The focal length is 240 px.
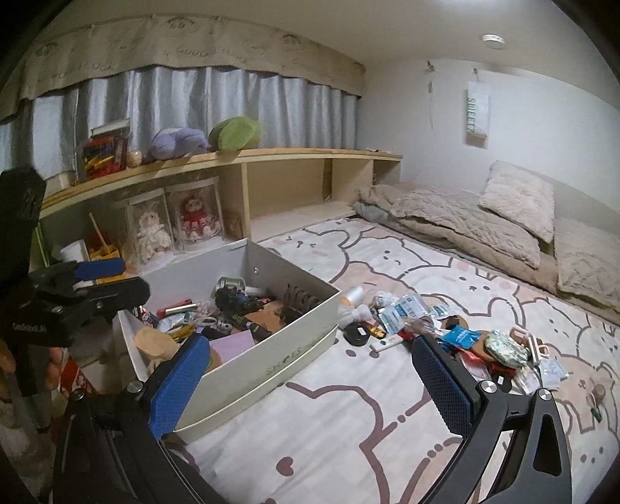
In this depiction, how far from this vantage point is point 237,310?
1.301ft

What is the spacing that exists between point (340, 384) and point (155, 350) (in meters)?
0.289

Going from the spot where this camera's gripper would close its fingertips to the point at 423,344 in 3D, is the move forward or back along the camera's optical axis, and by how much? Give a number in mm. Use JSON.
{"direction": "back", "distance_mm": 29}

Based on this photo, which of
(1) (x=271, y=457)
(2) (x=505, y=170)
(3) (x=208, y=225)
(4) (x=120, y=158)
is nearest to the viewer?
(1) (x=271, y=457)

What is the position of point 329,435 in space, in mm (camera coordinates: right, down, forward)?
(23, 224, 261)

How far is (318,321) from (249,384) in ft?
0.441

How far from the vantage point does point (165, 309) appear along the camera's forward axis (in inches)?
15.78

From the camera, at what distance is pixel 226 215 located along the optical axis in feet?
2.413

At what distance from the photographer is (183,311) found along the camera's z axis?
0.425 meters

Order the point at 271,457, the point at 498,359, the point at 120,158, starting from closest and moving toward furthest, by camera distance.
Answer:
1. the point at 271,457
2. the point at 498,359
3. the point at 120,158

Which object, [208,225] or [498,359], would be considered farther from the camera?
[208,225]

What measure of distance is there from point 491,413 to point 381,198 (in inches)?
41.68

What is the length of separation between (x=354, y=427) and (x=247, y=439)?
5.74 inches

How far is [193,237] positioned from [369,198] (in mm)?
754

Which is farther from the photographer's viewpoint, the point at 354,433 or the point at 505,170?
the point at 505,170

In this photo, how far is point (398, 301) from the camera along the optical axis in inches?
19.65

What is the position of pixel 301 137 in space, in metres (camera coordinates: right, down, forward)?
(-0.056, -0.657, 1.085)

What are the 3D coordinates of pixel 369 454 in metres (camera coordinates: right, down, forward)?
(0.074, 0.242, 0.234)

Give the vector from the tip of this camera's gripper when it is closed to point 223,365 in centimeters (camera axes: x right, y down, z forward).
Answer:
(-9.7, 7.0, 10.1)

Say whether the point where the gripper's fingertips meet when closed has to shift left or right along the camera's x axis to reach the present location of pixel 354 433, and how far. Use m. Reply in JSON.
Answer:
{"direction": "right", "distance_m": 0.056}

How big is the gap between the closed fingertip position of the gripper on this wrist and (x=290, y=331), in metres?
0.182

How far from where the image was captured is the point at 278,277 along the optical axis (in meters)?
0.475

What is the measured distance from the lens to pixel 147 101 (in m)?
0.525

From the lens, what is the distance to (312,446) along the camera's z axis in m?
0.245

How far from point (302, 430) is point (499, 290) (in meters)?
0.682

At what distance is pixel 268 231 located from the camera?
2.686 feet
